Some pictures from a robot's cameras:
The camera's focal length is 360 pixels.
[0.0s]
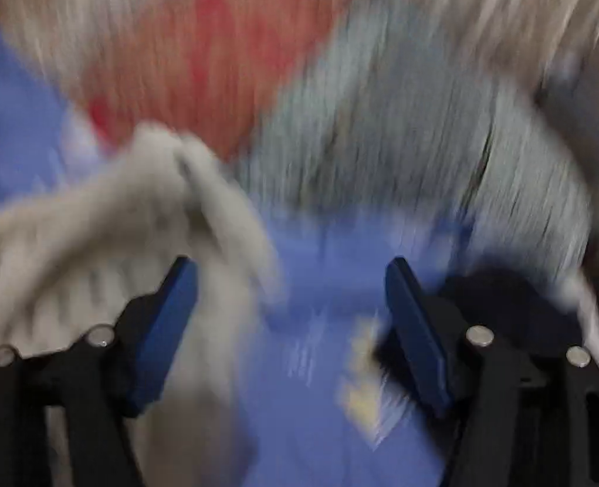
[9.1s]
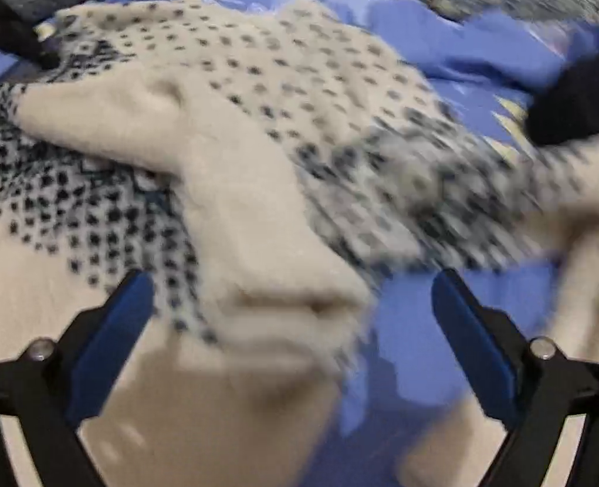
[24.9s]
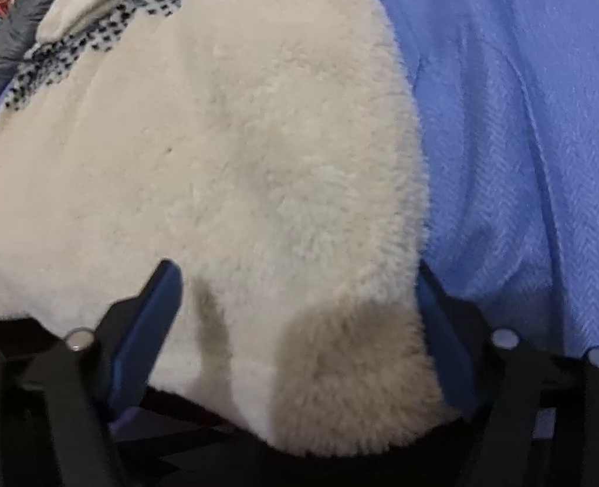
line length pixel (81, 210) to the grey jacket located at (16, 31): 0.564 m.
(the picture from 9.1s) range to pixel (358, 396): 0.183 m.
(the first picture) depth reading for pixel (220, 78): 0.454 m.
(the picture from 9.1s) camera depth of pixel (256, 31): 0.290 m.
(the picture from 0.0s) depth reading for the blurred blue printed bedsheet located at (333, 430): 0.349 m.
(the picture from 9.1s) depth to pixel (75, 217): 0.209 m.
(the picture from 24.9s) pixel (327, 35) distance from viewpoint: 0.121 m.
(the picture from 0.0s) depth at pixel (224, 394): 0.320 m.
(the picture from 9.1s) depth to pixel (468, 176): 0.188 m.
